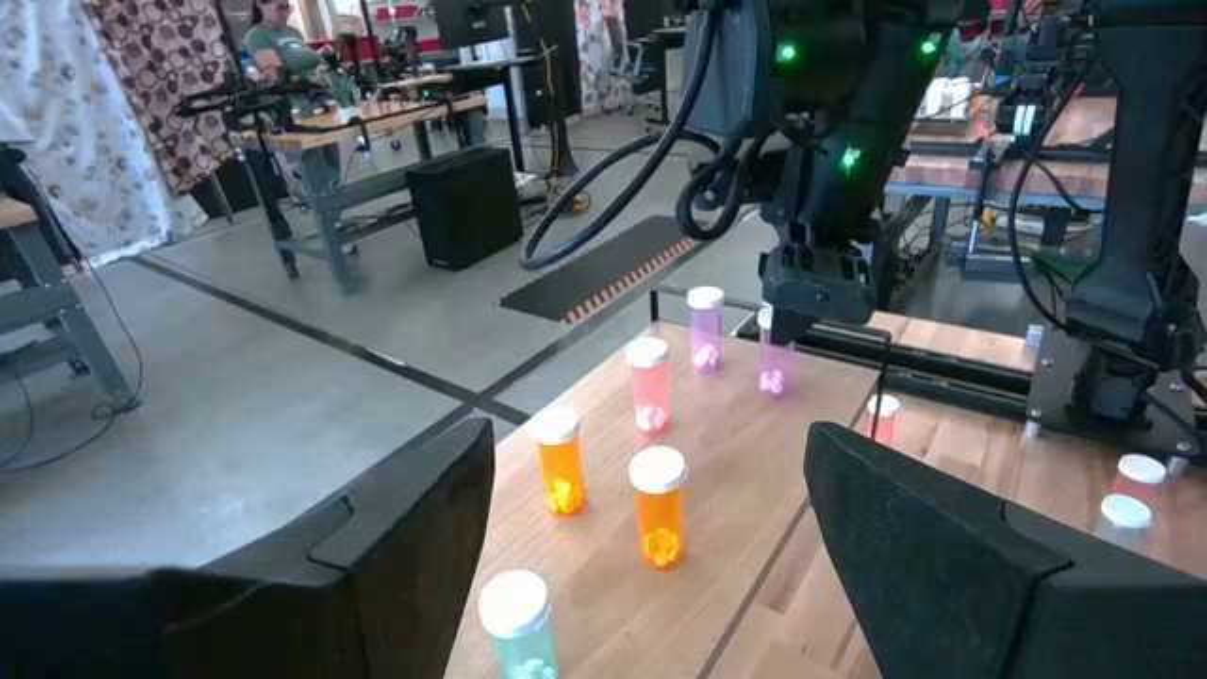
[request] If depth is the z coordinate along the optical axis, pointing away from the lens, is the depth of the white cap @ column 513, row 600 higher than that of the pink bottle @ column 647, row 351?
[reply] No
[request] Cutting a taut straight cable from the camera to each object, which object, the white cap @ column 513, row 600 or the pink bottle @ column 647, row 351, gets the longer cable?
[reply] The pink bottle
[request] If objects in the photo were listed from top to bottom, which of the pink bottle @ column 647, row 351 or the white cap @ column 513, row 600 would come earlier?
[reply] The pink bottle
